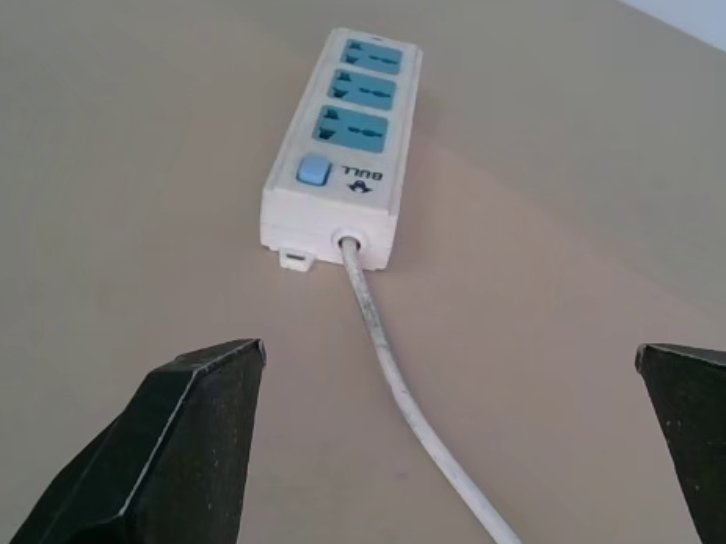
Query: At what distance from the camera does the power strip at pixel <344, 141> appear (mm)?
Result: 305 mm
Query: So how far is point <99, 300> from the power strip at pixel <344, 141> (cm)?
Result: 13.2 cm
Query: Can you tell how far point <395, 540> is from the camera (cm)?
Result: 21.1 cm
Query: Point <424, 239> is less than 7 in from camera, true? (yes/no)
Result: No
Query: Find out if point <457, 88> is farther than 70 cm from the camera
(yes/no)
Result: No
